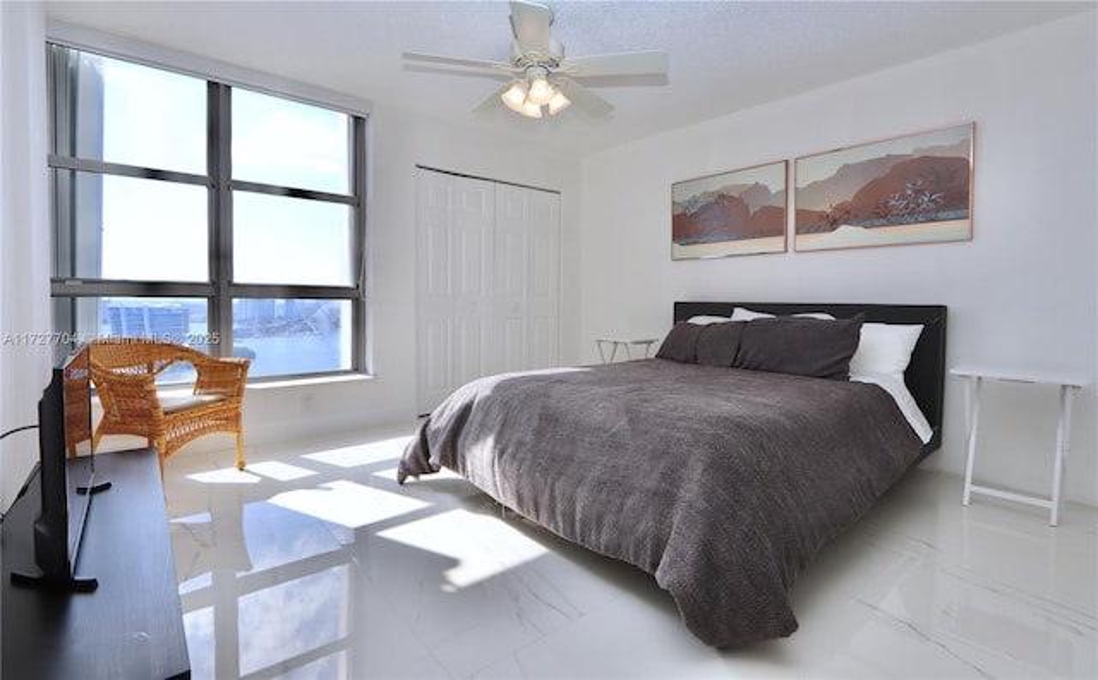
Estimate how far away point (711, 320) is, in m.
3.801
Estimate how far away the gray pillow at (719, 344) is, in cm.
330.5
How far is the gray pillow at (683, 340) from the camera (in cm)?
353.5
